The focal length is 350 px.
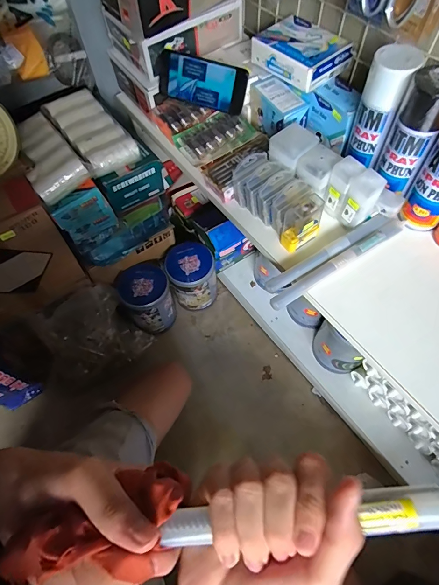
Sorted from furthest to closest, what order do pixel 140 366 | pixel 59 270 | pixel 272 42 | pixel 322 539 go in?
pixel 140 366, pixel 59 270, pixel 272 42, pixel 322 539

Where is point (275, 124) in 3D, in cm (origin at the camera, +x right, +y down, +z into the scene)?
(10.0, -30.3, 62.6)

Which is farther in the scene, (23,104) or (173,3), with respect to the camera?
(23,104)

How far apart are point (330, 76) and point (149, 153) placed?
350 mm

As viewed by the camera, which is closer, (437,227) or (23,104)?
(437,227)

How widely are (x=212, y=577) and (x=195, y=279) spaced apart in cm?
62.7

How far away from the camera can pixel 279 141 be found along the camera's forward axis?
0.568 meters

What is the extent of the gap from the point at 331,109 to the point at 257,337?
0.525 m

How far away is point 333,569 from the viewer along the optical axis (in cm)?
18.3

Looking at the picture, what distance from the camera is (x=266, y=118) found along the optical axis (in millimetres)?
639

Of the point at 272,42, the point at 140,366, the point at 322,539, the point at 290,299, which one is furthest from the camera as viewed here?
the point at 140,366

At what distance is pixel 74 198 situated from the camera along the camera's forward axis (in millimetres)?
607

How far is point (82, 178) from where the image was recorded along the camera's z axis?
0.602m

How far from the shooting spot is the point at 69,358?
2.506 feet

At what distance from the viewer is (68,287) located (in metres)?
0.724

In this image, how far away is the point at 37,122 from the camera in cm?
66.6

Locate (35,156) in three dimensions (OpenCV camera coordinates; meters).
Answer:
(-0.327, -0.242, 0.618)

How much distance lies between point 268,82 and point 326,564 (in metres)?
0.702

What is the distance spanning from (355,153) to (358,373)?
440 mm

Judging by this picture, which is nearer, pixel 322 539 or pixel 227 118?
pixel 322 539

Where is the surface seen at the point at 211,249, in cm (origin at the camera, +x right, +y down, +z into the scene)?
(-1.8, -10.1, 81.5)

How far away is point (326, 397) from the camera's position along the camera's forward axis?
2.597 feet

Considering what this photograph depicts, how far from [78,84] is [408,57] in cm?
62.5
